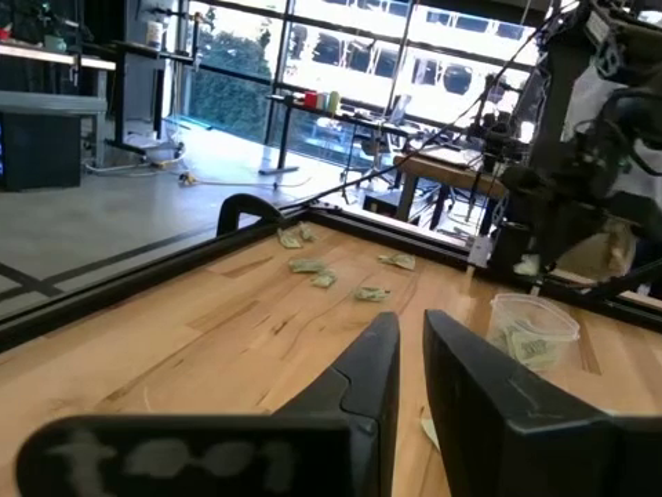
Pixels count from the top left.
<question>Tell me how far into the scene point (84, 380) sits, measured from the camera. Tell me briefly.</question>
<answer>About 0.35 metres.</answer>
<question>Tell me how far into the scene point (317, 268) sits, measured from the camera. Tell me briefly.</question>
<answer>About 0.62 metres.</answer>
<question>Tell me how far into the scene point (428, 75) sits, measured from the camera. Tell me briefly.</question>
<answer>About 3.75 metres.</answer>
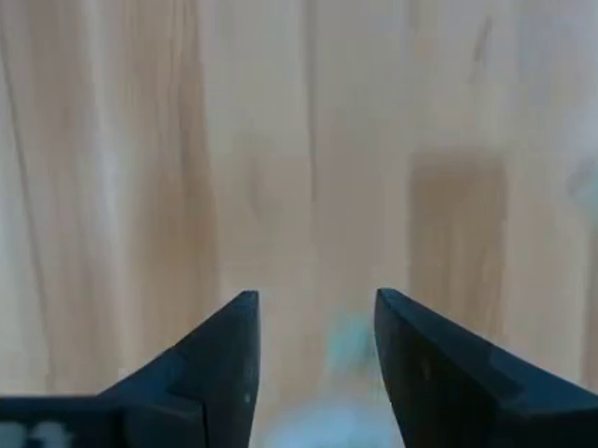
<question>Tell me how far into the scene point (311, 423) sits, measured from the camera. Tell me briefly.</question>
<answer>About 0.22 metres.</answer>
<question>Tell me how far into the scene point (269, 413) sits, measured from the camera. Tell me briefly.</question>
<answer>About 0.21 metres.</answer>
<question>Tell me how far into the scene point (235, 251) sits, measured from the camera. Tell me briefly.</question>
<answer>About 0.20 metres.</answer>
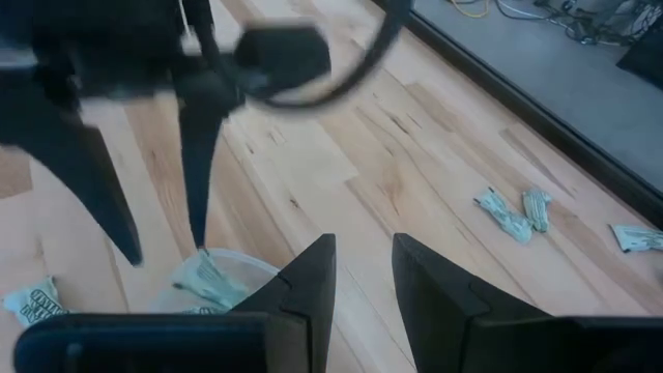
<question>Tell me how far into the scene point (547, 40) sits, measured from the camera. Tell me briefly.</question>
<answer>About 2.35 metres.</answer>
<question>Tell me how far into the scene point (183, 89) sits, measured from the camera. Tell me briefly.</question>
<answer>About 0.15 metres.</answer>
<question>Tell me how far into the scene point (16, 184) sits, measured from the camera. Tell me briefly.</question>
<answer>About 0.29 metres.</answer>
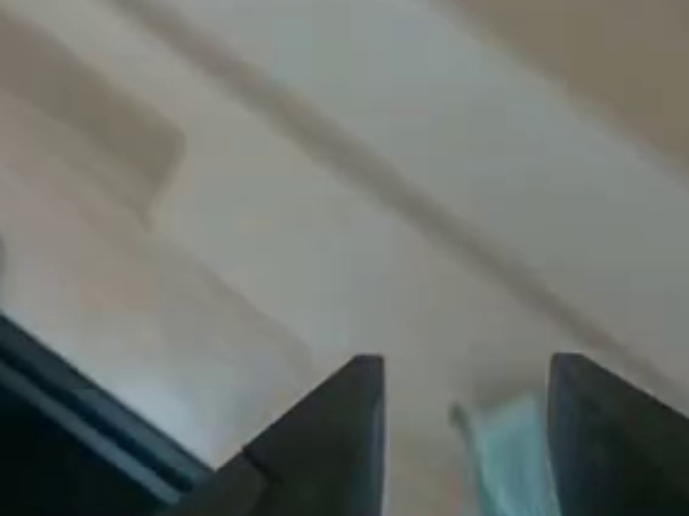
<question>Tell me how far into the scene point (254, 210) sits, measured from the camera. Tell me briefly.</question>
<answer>About 0.19 metres.</answer>
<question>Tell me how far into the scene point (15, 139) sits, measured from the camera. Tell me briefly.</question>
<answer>About 0.21 metres.</answer>
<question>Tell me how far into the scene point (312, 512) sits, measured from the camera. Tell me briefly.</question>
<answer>About 0.06 metres.</answer>
